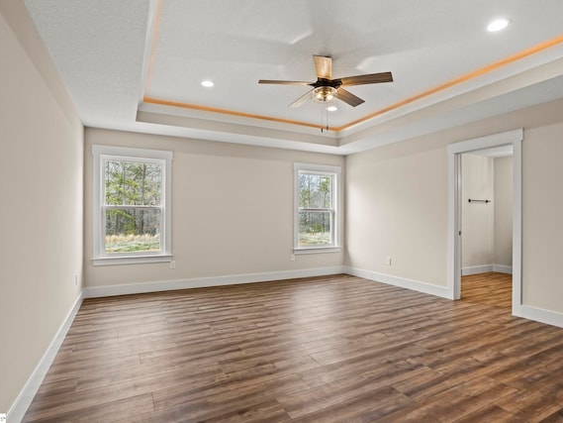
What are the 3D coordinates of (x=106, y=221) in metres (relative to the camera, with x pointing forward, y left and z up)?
(5.03, 2.55, -0.14)

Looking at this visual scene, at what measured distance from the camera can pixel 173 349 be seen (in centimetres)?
296

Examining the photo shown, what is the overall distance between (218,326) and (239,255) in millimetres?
2324

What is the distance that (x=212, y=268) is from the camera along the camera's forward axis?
563 centimetres

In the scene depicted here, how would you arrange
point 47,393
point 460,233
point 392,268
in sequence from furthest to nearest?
point 392,268
point 460,233
point 47,393

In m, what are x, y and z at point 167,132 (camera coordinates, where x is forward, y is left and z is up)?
(5.14, 1.71, 1.19)

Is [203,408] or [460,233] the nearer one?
[203,408]

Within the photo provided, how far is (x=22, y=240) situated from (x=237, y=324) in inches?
83.4

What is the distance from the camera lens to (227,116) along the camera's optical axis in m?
5.11

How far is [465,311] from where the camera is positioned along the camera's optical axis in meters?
4.02

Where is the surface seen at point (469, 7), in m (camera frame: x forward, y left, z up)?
(2.48, -1.41, 1.53)

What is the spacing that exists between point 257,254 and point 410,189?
279cm

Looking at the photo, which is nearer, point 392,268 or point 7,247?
point 7,247

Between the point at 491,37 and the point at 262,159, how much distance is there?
3.88 metres

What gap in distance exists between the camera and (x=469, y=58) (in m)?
3.30

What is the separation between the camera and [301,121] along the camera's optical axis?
18.2 ft

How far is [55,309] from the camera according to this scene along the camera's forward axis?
3.08 m

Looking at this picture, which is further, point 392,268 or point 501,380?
point 392,268

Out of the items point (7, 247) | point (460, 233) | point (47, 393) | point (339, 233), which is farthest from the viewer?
point (339, 233)

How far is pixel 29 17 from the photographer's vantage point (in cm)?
220

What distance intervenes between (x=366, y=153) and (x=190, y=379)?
198 inches

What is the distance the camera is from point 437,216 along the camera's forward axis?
4890 millimetres

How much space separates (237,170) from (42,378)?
157 inches
